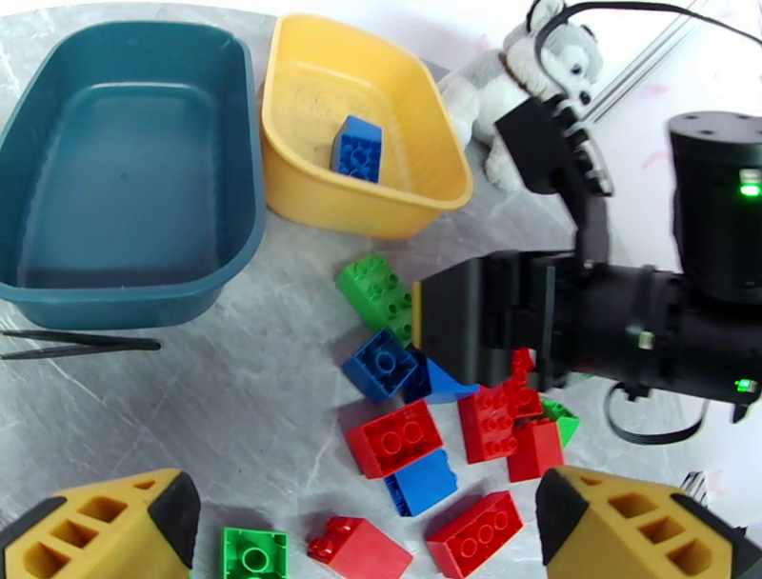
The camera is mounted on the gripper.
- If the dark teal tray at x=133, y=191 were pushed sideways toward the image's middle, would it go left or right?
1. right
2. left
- 1
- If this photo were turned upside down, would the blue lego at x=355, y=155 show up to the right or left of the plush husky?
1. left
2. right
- 2
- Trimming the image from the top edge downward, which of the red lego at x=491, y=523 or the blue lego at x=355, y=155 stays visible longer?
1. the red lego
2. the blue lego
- 1
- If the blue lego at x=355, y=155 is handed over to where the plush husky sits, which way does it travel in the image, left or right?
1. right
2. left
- 1
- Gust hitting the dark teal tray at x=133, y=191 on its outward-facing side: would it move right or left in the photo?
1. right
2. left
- 1
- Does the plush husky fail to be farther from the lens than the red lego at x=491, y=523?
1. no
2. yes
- 1
